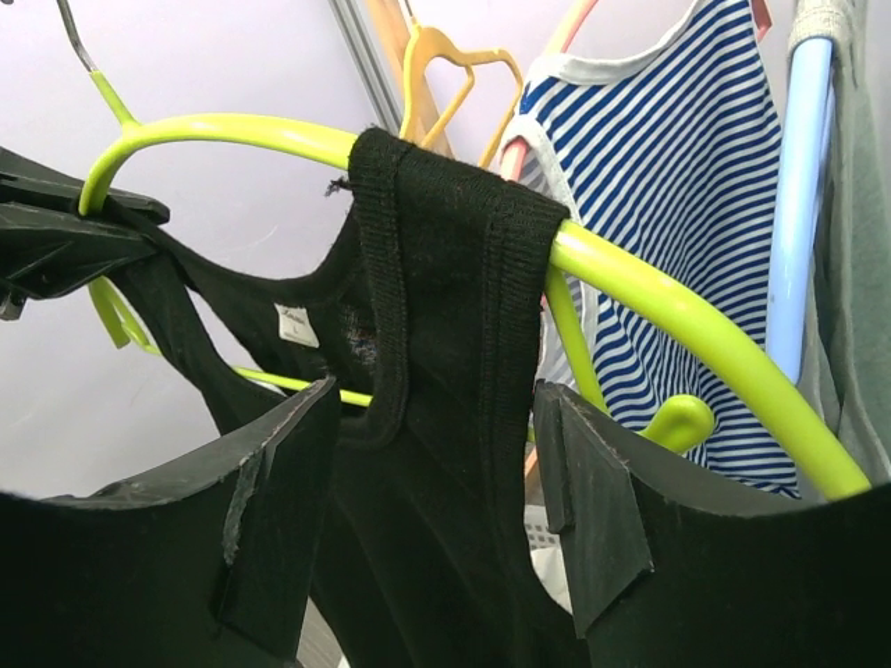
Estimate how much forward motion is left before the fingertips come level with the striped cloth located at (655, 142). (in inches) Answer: 8.6 inches
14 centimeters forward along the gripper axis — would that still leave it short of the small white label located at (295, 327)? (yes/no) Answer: no
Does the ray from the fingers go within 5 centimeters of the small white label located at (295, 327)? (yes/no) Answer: no
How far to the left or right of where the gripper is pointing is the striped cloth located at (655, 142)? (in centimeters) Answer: 12.8 centimeters right
